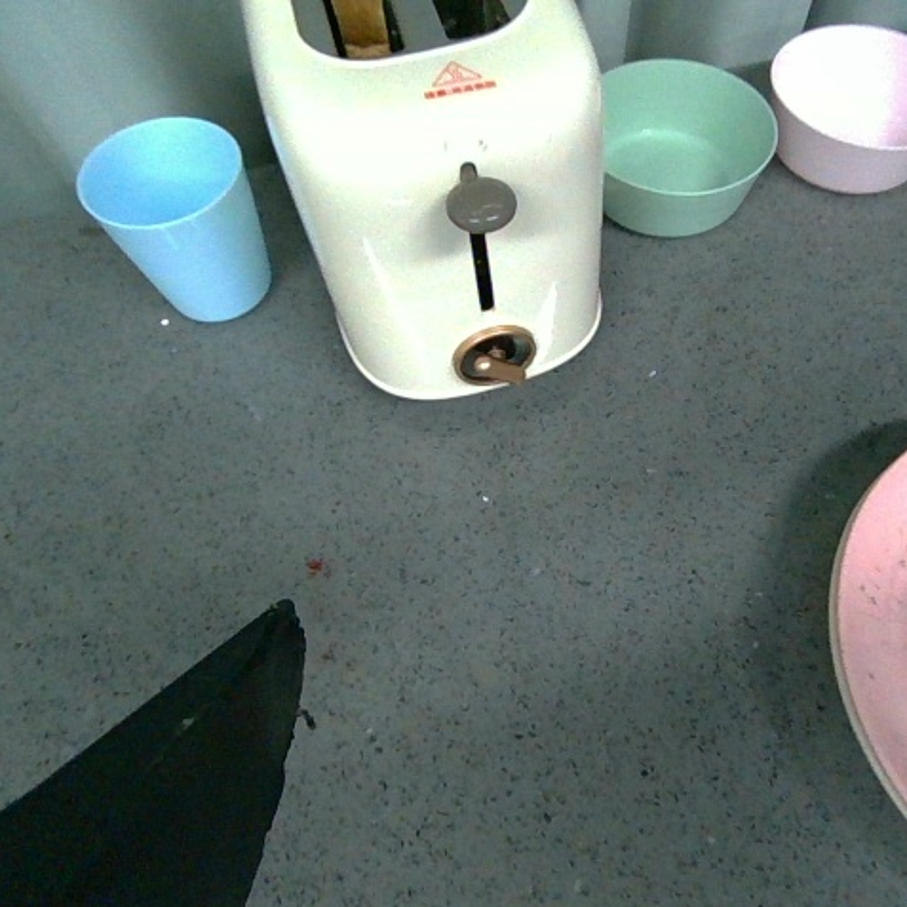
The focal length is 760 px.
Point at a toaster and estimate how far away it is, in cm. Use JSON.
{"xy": [438, 137], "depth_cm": 26.3}
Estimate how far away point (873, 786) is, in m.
0.303
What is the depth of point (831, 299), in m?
0.433
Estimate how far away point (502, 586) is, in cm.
34.7
